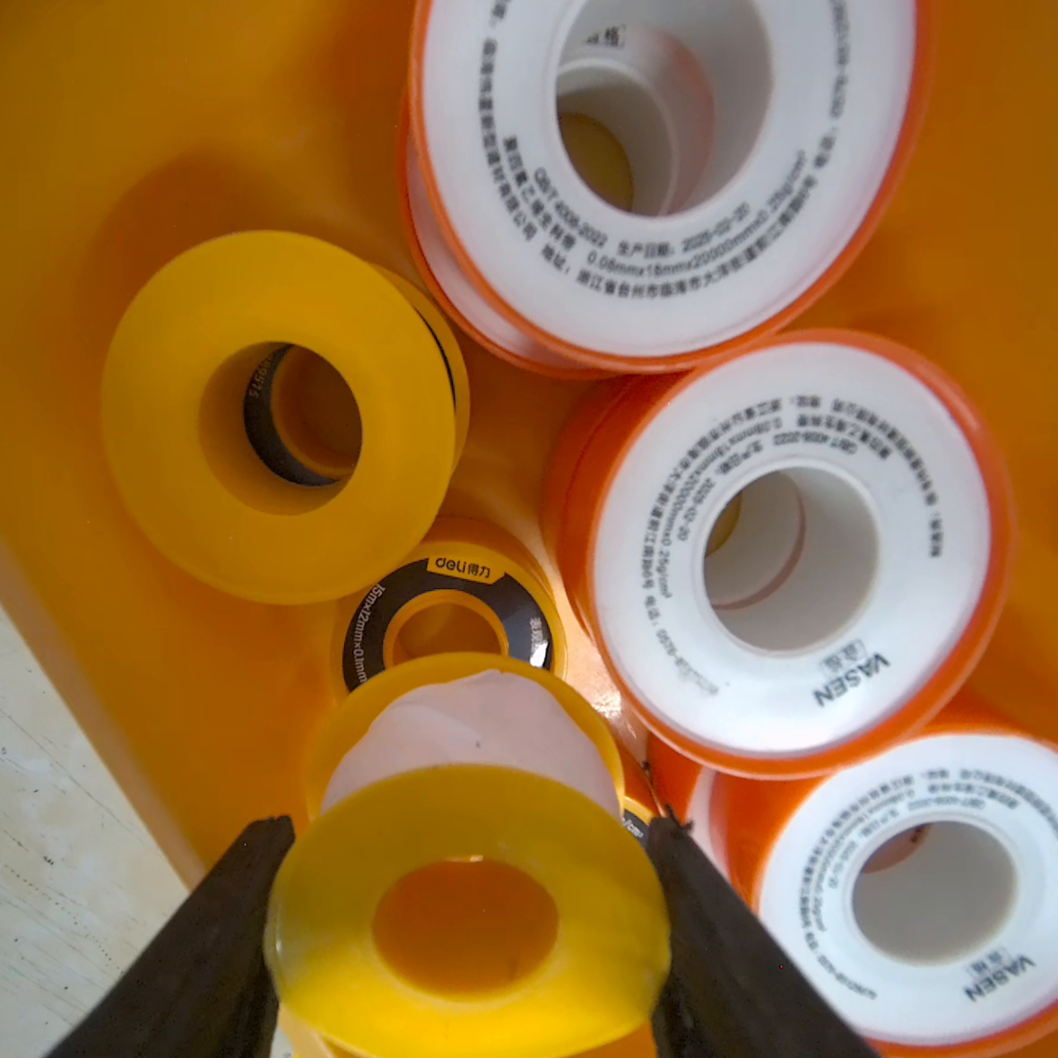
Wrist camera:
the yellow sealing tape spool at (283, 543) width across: 6 centimeters
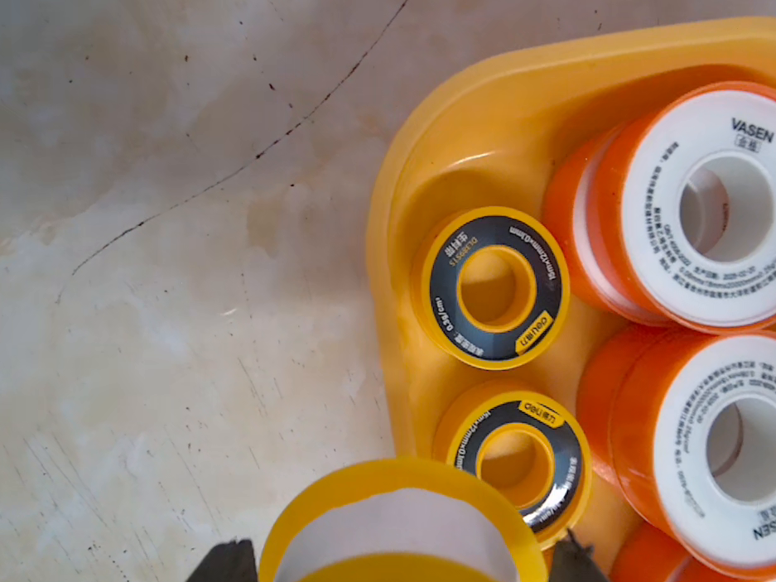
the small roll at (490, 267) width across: 5 centimeters
